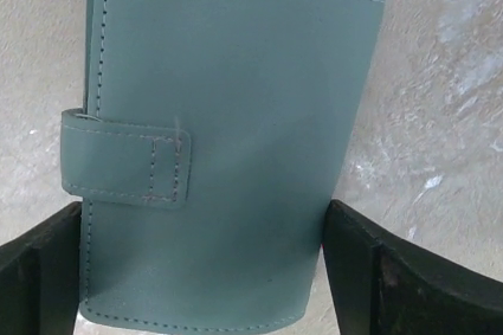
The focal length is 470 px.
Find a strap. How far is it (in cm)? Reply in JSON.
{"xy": [115, 162], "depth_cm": 12.4}
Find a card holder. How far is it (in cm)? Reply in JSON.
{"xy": [205, 145], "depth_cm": 12.5}
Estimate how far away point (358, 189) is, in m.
0.154
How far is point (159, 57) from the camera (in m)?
0.118
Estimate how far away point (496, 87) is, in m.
0.141
